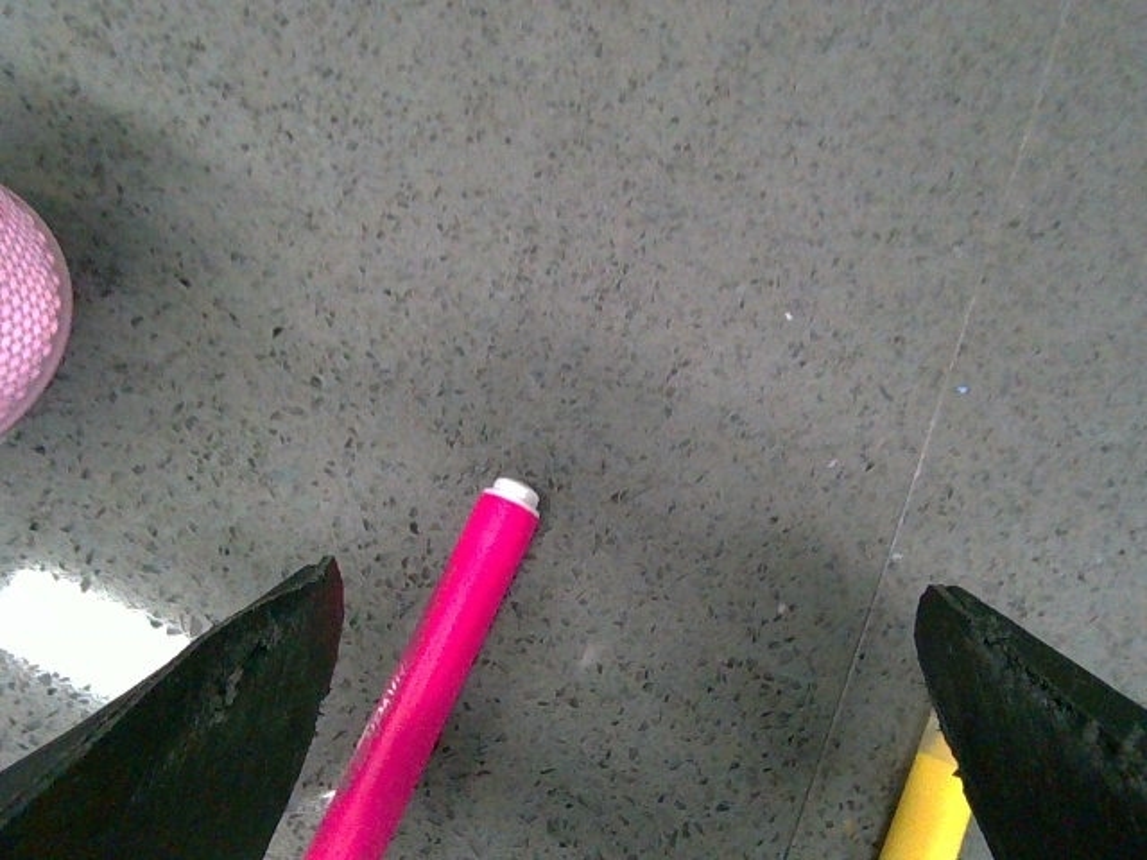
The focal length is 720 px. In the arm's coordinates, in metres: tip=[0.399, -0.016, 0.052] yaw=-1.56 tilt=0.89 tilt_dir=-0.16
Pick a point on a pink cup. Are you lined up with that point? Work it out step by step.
Pink cup: pixel (33, 269)
Spot straight below the gripper: (534, 639)
Error right in the picture ~ -0.118 m
Error up in the picture ~ 0.073 m
Picture right, in the arm's axes = (cos(yaw), sin(yaw)) = (cos(-1.56), sin(-1.56)) = (0.011, -1.000)
Picture up, in the arm's axes = (-sin(yaw), cos(yaw)) = (1.000, 0.011)
Move = error right * picture right + error up * picture up = -0.118 * (0.011, -1.000) + 0.073 * (1.000, 0.011) = (0.072, 0.119) m
New position = tip + move = (0.399, -0.016) + (0.072, 0.119) = (0.471, 0.103) m
Distance to move = sqrt(0.072**2 + 0.119**2) = 0.139 m
Lined up (within 0.02 m)? 0.139 >= 0.02, so no
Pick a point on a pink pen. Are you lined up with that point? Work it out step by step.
Pink pen: pixel (361, 823)
Spot straight below the gripper: (534, 639)
Error right in the picture ~ -0.036 m
Error up in the picture ~ -0.039 m
Picture right, in the arm's axes = (cos(yaw), sin(yaw)) = (cos(-1.56), sin(-1.56)) = (0.011, -1.000)
Picture up, in the arm's axes = (-sin(yaw), cos(yaw)) = (1.000, 0.011)
Move = error right * picture right + error up * picture up = -0.036 * (0.011, -1.000) + (-0.039) * (1.000, 0.011) = (-0.039, 0.036) m
New position = tip + move = (0.399, -0.016) + (-0.039, 0.036) = (0.360, 0.020) m
Distance to move = sqrt((-0.039)**2 + 0.036**2) = 0.053 m
Lined up (within 0.02 m)? 0.053 >= 0.02, so no
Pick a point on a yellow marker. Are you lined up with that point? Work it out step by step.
Yellow marker: pixel (914, 834)
Spot straight below the gripper: (534, 639)
Error right in the picture ~ 0.096 m
Error up in the picture ~ -0.043 m
Picture right, in the arm's axes = (cos(yaw), sin(yaw)) = (cos(-1.56), sin(-1.56)) = (0.011, -1.000)
Picture up, in the arm's axes = (-sin(yaw), cos(yaw)) = (1.000, 0.011)
Move = error right * picture right + error up * picture up = 0.096 * (0.011, -1.000) + (-0.043) * (1.000, 0.011) = (-0.042, -0.096) m
New position = tip + move = (0.399, -0.016) + (-0.042, -0.096) = (0.357, -0.112) m
Distance to move = sqrt((-0.042)**2 + (-0.096)**2) = 0.105 m
Lined up (within 0.02 m)? 0.105 >= 0.02, so no
